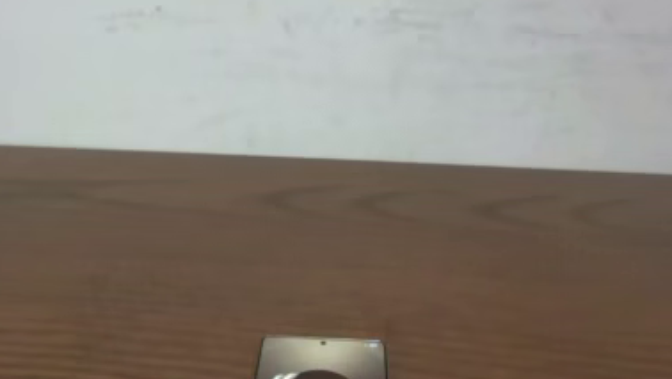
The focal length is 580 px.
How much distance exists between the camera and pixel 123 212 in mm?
488

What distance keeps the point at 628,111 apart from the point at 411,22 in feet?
0.825

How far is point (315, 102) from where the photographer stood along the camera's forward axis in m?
0.603

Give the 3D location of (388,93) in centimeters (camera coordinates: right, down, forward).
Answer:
(5.2, -9.7, 60.4)

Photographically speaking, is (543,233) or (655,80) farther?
(655,80)

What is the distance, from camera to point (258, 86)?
1.944 ft

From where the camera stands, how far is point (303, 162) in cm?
61.0

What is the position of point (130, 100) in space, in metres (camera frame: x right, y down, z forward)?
(-0.211, -0.090, 0.591)

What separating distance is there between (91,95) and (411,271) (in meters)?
0.375

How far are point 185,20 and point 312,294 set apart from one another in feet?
1.016

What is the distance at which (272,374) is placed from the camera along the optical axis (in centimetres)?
32.4

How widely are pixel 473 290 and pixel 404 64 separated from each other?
0.262 meters

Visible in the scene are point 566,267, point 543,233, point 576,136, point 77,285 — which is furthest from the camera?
point 576,136

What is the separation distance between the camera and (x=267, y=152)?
623 millimetres

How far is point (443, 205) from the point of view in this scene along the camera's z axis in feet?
1.789

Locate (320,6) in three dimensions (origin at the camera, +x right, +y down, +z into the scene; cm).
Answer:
(-1.5, -17.2, 56.3)

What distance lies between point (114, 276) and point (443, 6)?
388mm

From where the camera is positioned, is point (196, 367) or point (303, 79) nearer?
point (196, 367)

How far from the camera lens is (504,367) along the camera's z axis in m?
0.351

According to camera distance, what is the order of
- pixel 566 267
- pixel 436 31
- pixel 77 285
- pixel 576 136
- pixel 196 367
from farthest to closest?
pixel 576 136, pixel 436 31, pixel 566 267, pixel 77 285, pixel 196 367

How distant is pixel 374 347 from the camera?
13.68 inches

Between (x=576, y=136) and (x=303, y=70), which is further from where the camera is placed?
(x=576, y=136)

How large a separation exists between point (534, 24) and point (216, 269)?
0.389m
